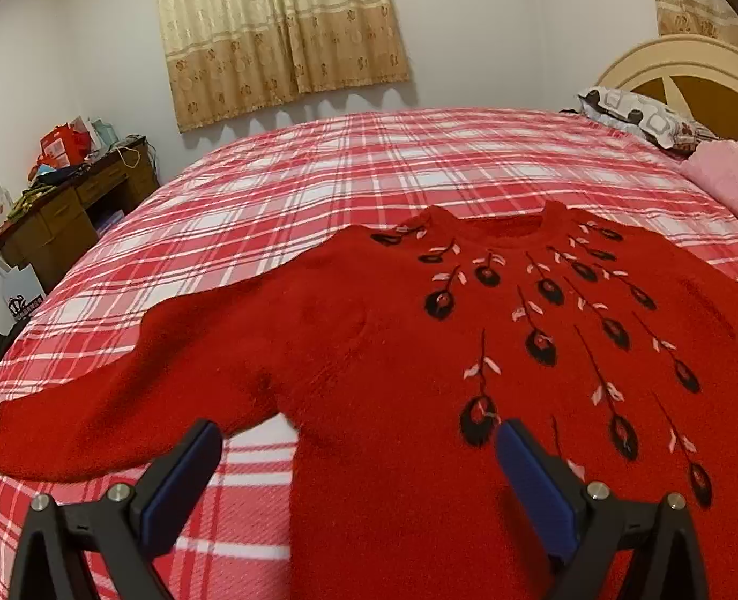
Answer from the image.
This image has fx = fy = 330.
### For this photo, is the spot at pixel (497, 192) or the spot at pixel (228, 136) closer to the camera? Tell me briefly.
The spot at pixel (497, 192) is nearer the lens.

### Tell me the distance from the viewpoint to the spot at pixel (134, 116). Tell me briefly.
Looks like 1.639 m.

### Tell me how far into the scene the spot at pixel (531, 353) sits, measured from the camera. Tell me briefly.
Roughly 0.184 m.

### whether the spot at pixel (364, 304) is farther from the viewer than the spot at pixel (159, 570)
yes

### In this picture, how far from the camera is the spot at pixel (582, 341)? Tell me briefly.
Close to 0.183 m.

